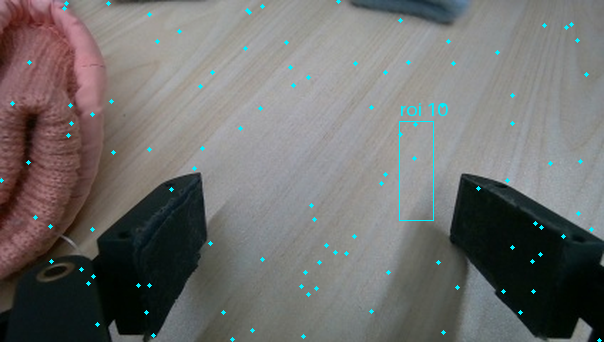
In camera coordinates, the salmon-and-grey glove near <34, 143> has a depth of 7.6 cm.
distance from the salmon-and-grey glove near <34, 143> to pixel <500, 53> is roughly 18.2 cm
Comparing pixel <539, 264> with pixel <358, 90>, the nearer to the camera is pixel <539, 264>.
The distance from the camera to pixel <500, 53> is 14.6 cm.
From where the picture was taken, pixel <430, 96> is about 13.4 cm away.
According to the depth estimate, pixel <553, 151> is 12.1 cm from the camera.
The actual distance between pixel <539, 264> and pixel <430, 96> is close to 8.8 cm.
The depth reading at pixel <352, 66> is 14.2 cm.
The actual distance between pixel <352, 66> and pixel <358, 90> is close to 1.5 cm.
